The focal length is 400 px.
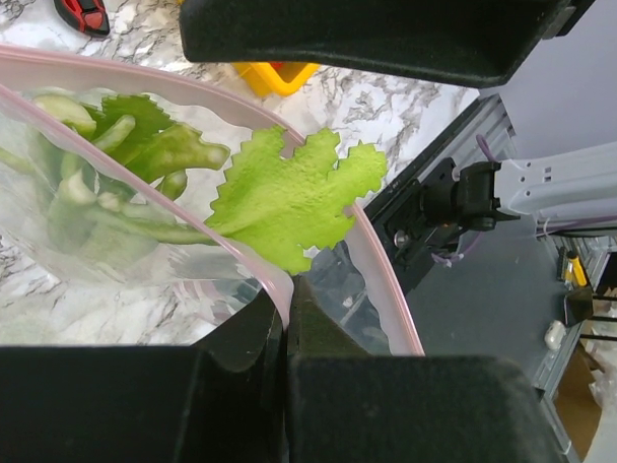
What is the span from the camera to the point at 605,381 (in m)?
2.106

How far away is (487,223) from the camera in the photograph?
522mm

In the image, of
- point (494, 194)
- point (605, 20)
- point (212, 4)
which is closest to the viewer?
point (212, 4)

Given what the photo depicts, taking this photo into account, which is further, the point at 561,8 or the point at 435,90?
the point at 435,90

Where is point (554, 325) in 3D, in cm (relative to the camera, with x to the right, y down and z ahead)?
(52.4, 20.0, 84.0)

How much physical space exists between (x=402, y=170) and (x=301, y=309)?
543 millimetres

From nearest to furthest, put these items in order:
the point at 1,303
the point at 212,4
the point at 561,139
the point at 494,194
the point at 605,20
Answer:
the point at 212,4, the point at 1,303, the point at 494,194, the point at 605,20, the point at 561,139

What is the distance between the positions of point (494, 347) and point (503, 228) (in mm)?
224

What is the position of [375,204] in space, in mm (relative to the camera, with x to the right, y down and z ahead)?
(98, -39, 580)

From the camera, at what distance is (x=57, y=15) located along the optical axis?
14.18 inches

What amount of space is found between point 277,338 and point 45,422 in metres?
0.059

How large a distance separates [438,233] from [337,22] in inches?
23.00

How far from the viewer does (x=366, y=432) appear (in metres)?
0.029

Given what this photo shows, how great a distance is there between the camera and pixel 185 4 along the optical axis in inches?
3.32

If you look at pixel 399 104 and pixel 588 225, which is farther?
pixel 588 225

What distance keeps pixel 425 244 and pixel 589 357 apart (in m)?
2.166

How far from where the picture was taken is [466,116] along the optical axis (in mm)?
719

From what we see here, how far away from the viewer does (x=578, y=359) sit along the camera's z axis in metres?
2.188

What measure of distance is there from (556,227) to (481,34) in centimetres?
86.8

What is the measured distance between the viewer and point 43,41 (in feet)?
1.155

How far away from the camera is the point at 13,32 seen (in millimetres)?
341

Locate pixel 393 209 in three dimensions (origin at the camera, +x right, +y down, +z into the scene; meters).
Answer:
(0.126, -0.032, 0.591)

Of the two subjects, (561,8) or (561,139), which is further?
(561,139)
